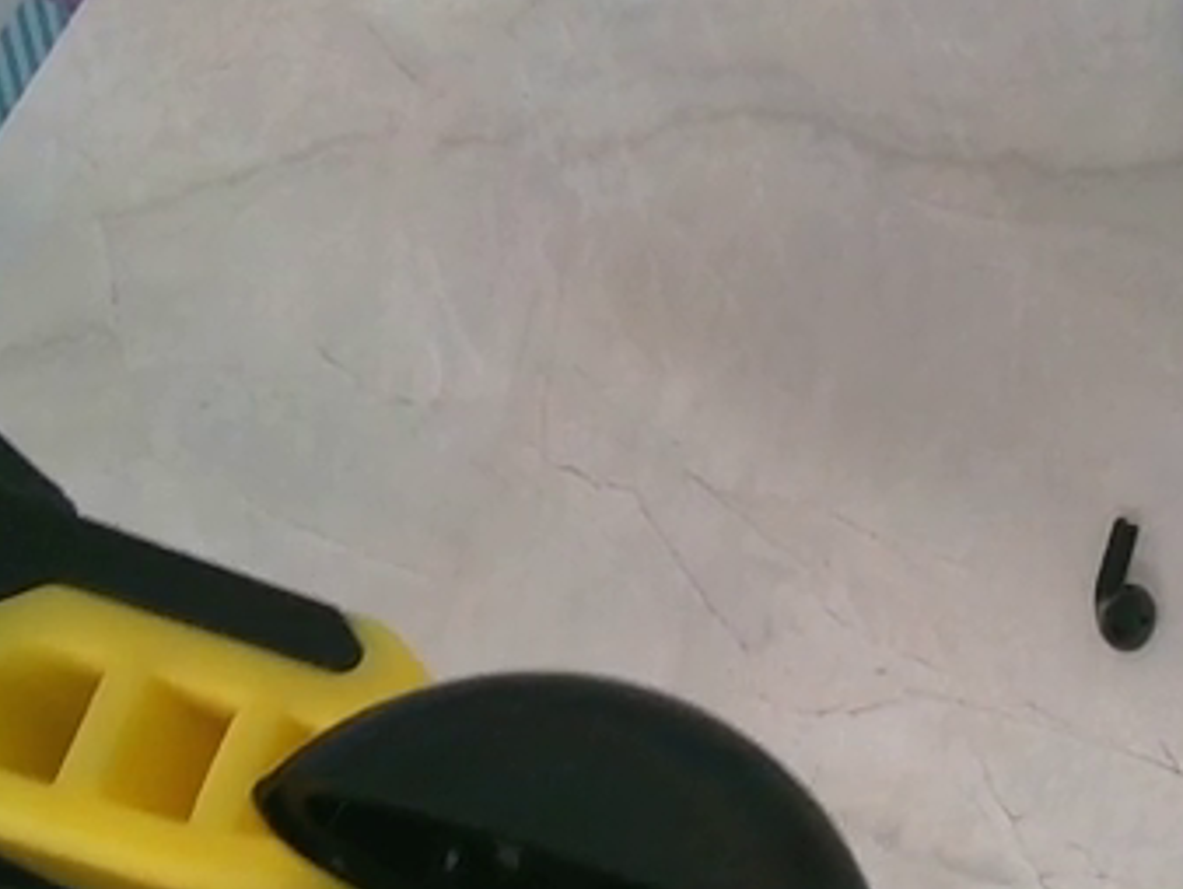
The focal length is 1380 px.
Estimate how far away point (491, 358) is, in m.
0.422
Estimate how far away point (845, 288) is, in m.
0.377
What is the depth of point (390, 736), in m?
0.093
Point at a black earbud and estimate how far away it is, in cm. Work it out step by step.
Position in the image: (1121, 603)
Endpoints: (1127, 519), (1127, 649)
Apparent size = 649 - 519 = 130 px
True size ≈ 3.2 cm
Distance = focal length · true size / apparent size = 1380 · 3.2 / 130 = 34.0 cm
